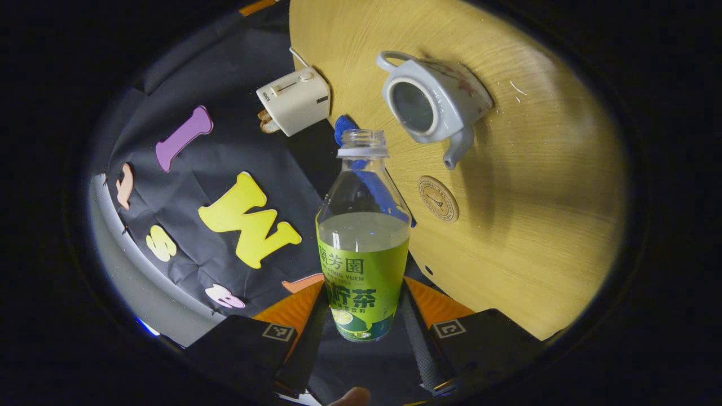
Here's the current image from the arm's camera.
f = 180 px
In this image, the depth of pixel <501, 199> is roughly 153 mm.
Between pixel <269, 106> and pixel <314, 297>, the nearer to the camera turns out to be pixel <314, 297>.
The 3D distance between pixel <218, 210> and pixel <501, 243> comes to 820 mm.
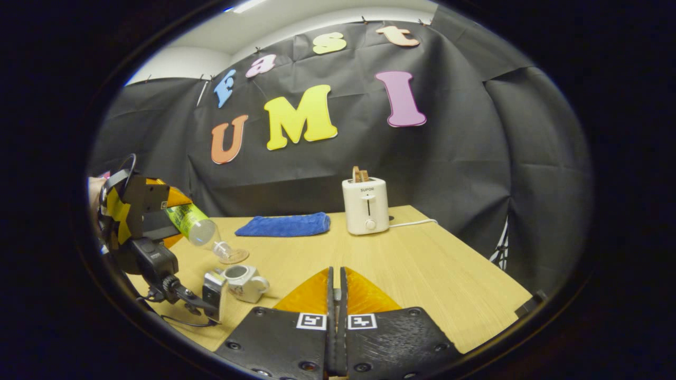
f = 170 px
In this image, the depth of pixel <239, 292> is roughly 173 mm.
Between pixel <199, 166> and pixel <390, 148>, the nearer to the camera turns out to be pixel <390, 148>.
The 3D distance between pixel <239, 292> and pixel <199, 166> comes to 1087 mm.
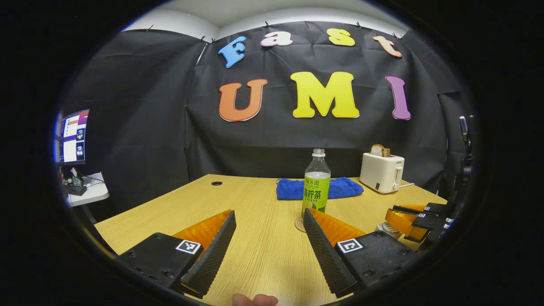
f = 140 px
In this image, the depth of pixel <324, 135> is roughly 650 mm.
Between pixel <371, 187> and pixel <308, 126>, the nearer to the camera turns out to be pixel <371, 187>.
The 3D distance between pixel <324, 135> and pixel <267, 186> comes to 384 mm.
